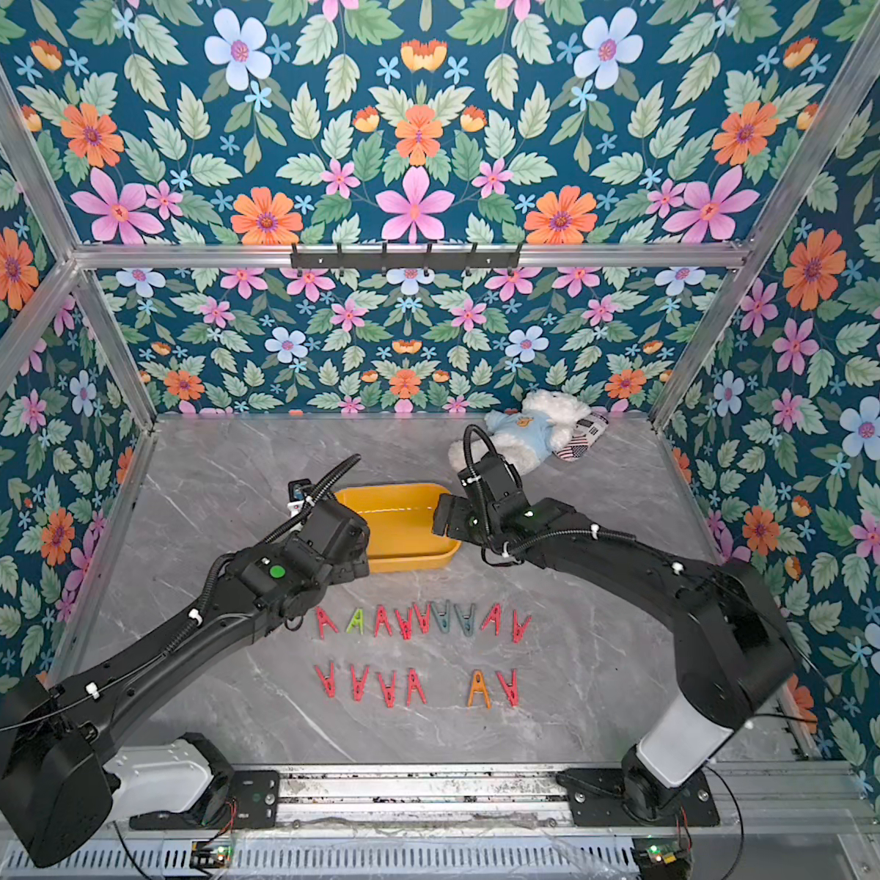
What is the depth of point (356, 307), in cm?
104.9
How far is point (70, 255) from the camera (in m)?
0.933
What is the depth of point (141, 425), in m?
1.247
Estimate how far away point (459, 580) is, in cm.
97.3
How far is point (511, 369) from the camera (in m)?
1.169
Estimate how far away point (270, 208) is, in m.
0.899
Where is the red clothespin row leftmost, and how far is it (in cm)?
(322, 617), 91.9 cm
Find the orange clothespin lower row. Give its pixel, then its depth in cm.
(478, 684), 84.3 cm
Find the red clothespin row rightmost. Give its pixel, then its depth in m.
(518, 630), 0.901 m
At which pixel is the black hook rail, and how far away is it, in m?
(340, 260), 0.941 m
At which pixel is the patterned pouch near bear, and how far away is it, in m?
(587, 430), 1.155 m
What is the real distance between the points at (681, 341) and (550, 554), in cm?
73.5
